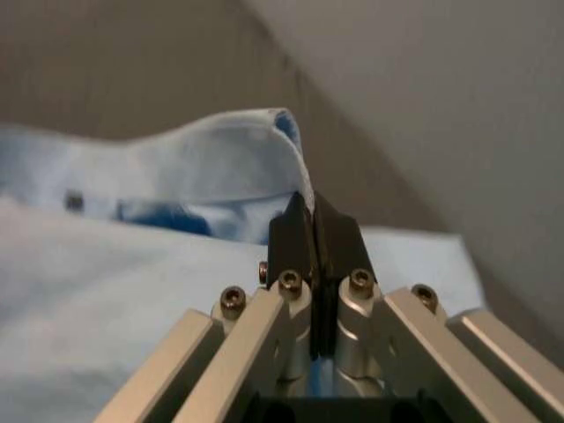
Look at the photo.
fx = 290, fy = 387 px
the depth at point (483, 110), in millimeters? Point (483, 110) sits about 350 mm away.
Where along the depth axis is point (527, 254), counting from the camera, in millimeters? It's 349 mm away.
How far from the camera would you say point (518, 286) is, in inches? 14.4 in.
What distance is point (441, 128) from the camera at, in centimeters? I'd say 39.5 cm.
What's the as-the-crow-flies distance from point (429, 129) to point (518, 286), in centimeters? Close to 19.2 cm.
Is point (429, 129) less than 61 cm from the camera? Yes
